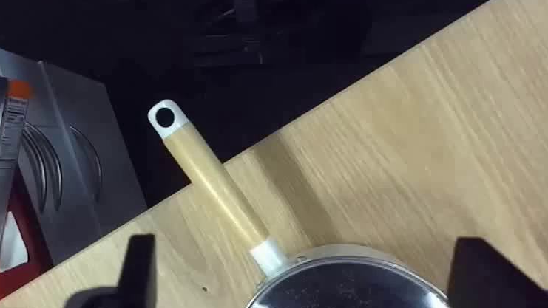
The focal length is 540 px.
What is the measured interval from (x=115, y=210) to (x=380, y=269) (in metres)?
0.762

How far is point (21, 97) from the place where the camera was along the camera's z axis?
652mm

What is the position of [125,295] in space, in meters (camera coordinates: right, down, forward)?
(-0.033, 0.032, 0.116)

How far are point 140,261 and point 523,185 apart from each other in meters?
0.396

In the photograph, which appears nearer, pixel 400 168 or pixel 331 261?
pixel 331 261

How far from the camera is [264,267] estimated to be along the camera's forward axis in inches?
14.76

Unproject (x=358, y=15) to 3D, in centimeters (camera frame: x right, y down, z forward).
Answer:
(17.9, -30.1, 123.7)

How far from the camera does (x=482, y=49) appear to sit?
45.5 cm

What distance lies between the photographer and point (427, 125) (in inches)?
17.96

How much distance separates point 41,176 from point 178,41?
0.604 m

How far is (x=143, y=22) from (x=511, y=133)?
99.9 cm

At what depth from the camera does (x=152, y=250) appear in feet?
0.455

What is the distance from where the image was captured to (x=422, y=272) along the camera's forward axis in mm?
456

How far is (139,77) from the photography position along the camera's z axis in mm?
1272

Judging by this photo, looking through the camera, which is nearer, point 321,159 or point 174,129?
point 174,129

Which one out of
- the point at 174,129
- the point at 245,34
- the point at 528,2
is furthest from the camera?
the point at 245,34

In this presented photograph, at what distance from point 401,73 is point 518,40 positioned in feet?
0.293

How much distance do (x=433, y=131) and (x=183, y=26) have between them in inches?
36.31

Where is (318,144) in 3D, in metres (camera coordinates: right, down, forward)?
(0.036, -0.008, 0.460)

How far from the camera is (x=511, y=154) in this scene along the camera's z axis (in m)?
0.456

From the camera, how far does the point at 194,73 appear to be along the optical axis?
1.268 m

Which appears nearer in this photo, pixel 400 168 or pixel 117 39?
pixel 400 168

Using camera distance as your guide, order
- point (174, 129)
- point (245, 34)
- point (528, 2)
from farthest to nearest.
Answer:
point (245, 34), point (528, 2), point (174, 129)
